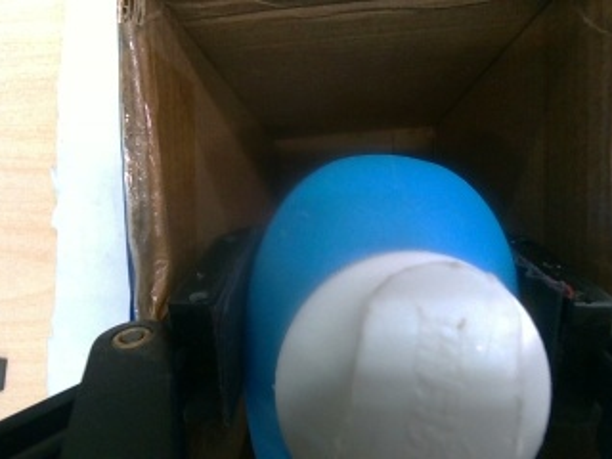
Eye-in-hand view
Question: Estimate, in the real 3D scene, the distance from the white cap at pixel 385,316 to the spot at pixel 104,266.
Answer: 245mm.

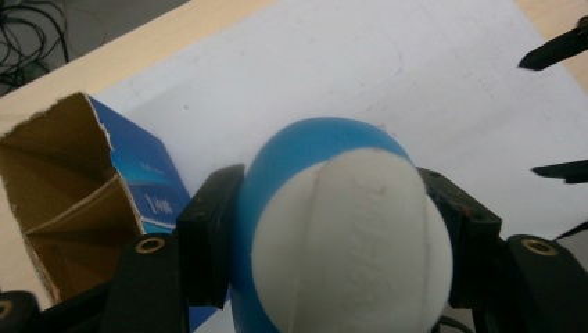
Question: Estimate, in the real 3D scene, the distance from the torn-open blue carton at pixel 83,201 to the white cap at pixel 347,236.
Answer: 297mm.

